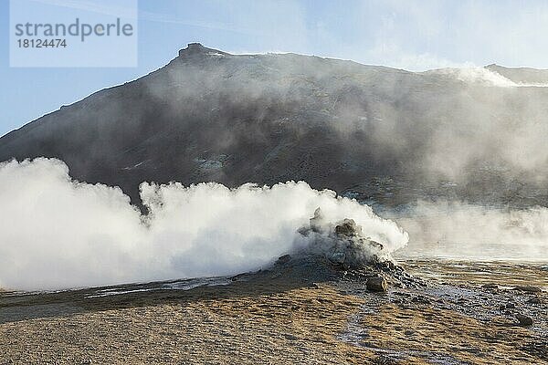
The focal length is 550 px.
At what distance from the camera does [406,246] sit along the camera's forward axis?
57781mm

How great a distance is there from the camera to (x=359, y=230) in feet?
106

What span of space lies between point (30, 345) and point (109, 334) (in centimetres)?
218

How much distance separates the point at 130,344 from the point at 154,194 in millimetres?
65224

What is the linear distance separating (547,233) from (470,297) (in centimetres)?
4531

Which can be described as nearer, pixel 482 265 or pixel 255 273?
pixel 255 273

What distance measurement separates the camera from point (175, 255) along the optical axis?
3512 cm

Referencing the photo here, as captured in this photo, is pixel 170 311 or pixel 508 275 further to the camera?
pixel 508 275

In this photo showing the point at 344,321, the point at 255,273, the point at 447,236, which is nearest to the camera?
the point at 344,321

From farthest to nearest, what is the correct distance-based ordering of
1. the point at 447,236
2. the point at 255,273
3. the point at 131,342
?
the point at 447,236, the point at 255,273, the point at 131,342

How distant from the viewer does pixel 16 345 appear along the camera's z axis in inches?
610

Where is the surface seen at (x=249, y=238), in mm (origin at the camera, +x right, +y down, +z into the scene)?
(-1558, 3615, 35312)

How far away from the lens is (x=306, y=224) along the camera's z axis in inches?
1351

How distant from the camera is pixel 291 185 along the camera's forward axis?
4847 cm

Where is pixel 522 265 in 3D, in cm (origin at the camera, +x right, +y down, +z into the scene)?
(1871, 621, 4125)

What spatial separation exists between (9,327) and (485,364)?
49.5 feet

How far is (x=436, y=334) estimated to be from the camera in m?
17.5

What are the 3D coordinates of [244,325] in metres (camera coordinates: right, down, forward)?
(-0.97, 4.67, 17.92)

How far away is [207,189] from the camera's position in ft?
178

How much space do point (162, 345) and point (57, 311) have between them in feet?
26.7

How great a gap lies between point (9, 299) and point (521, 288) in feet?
82.6

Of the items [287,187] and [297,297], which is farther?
[287,187]

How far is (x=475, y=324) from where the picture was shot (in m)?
19.4
